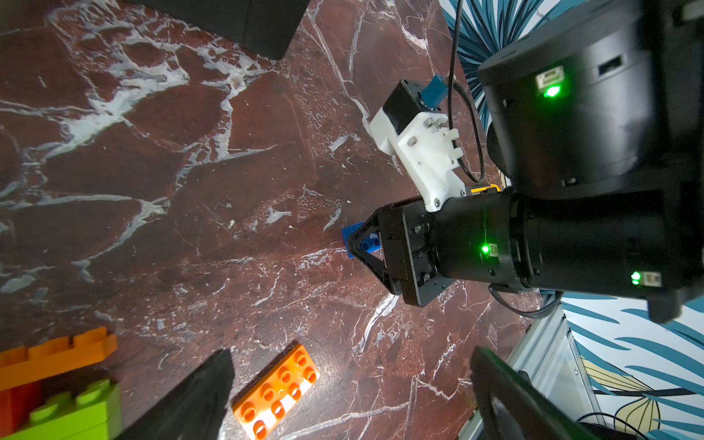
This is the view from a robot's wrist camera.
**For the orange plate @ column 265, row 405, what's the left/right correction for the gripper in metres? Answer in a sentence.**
The left/right gap between the gripper fingers and the orange plate @ column 265, row 405 measures 0.066m to the left.

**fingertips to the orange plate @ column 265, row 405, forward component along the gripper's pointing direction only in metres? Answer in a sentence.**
The axial distance from the jaws to the orange plate @ column 265, row 405 is 0.046m.

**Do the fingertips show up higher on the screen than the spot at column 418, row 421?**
Yes.

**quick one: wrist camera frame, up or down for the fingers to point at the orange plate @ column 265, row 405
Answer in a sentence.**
In the camera picture, the vertical way to aim at the orange plate @ column 265, row 405 is down.

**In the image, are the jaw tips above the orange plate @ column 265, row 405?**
Yes.

